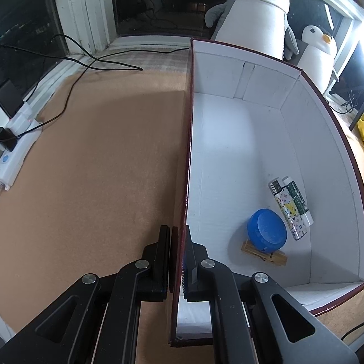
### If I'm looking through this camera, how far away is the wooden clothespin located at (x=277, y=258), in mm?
157 mm

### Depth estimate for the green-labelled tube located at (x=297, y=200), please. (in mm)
186 mm

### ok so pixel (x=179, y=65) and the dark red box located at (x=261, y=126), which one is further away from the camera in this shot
Pixel (x=179, y=65)

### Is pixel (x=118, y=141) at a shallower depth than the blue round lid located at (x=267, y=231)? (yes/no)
No

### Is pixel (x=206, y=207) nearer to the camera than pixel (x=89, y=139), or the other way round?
Pixel (x=206, y=207)

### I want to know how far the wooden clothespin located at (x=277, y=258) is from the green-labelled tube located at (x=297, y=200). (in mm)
80 mm

